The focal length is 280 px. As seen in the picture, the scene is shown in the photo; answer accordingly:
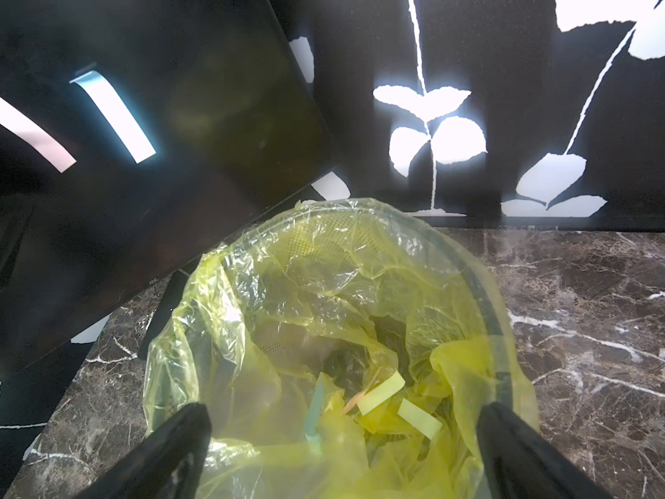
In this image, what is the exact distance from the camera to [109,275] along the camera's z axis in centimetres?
36.6

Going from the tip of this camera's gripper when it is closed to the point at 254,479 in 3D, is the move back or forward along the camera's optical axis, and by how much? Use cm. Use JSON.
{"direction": "forward", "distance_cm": 7.4}

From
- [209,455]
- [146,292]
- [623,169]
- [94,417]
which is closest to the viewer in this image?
[209,455]

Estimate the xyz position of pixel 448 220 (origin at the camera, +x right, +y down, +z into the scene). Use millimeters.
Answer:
(216, -49, 516)

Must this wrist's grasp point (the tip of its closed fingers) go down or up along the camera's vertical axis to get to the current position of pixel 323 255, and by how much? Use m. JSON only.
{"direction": "up", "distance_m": 0.047}

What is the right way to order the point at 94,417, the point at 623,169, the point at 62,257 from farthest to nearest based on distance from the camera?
1. the point at 94,417
2. the point at 623,169
3. the point at 62,257

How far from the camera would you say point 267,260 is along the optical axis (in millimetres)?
253

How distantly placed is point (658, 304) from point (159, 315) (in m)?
0.832

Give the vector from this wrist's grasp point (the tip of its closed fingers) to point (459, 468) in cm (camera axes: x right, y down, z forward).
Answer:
(6.5, 5.7, 5.3)

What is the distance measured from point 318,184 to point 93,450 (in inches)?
24.10

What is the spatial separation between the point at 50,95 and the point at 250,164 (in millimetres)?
163

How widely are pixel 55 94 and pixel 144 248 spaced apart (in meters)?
0.168

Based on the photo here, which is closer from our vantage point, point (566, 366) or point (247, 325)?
point (247, 325)

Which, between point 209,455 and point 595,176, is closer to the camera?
point 209,455

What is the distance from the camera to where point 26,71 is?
219 millimetres

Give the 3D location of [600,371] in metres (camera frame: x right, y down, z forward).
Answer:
(0.333, 0.141, 0.333)

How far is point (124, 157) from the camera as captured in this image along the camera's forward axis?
27.7 cm

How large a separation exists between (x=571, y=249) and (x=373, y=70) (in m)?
0.379

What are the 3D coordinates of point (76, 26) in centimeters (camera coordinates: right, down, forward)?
(-18.5, -15.1, 21.2)

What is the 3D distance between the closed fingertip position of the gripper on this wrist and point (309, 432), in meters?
0.157

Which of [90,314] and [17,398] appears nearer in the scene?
[90,314]

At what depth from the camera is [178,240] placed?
363 mm

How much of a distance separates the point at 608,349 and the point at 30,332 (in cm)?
76.5

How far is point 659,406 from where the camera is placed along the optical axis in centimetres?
30.0

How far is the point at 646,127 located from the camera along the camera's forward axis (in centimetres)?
32.2

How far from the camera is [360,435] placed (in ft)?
0.815

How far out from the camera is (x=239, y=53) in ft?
0.828
